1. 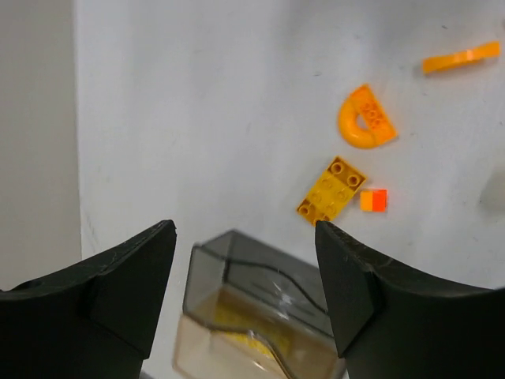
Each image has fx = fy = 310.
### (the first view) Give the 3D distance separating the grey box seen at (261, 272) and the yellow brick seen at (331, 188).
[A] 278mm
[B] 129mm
[B]

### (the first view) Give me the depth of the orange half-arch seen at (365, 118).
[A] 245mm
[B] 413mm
[A]

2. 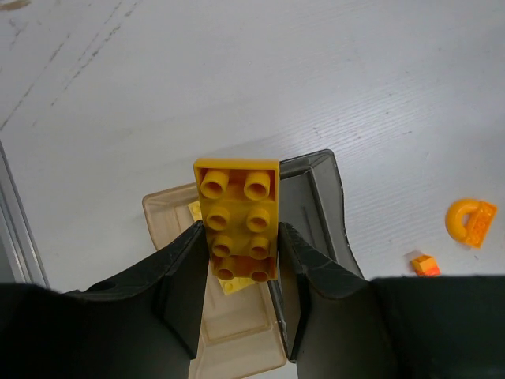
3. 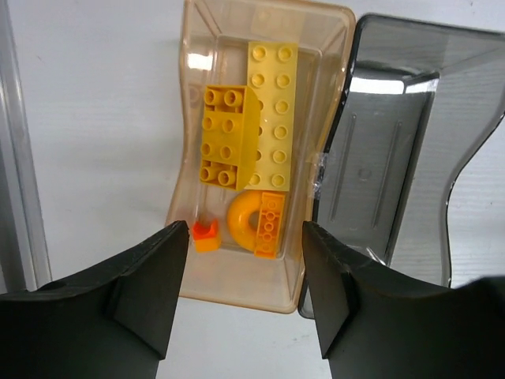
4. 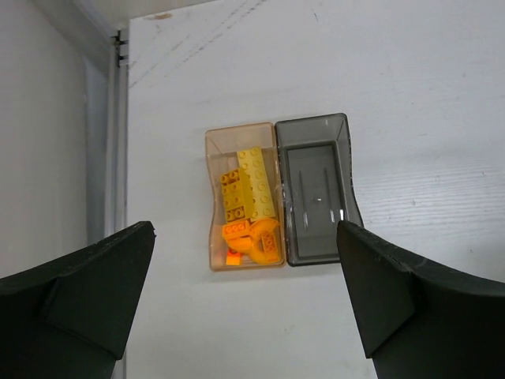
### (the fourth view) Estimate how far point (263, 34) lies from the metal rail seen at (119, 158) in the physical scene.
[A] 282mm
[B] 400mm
[A]

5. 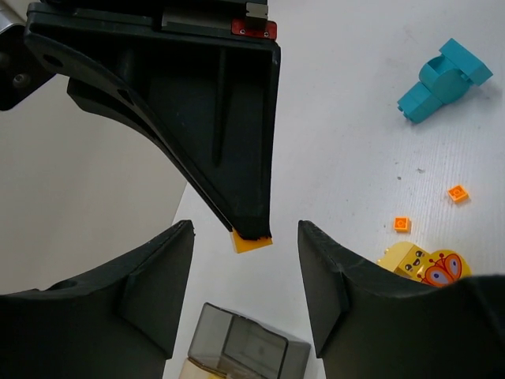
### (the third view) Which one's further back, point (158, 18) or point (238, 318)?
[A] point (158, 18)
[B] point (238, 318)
[B]

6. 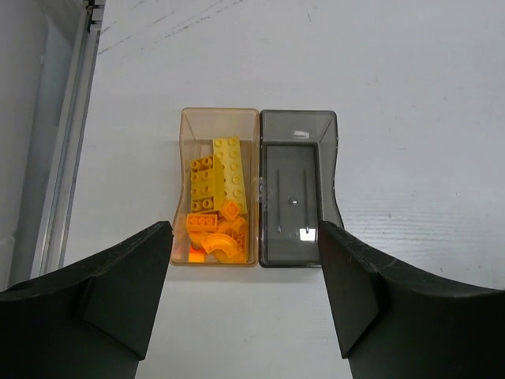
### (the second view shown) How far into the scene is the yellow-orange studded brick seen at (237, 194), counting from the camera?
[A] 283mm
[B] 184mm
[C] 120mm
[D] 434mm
[C]

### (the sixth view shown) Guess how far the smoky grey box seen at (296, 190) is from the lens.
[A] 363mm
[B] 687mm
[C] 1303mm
[A]

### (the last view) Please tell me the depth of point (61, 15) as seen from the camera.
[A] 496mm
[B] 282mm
[A]

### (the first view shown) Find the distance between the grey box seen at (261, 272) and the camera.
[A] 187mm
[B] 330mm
[B]

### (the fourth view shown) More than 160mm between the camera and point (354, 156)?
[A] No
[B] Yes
[B]

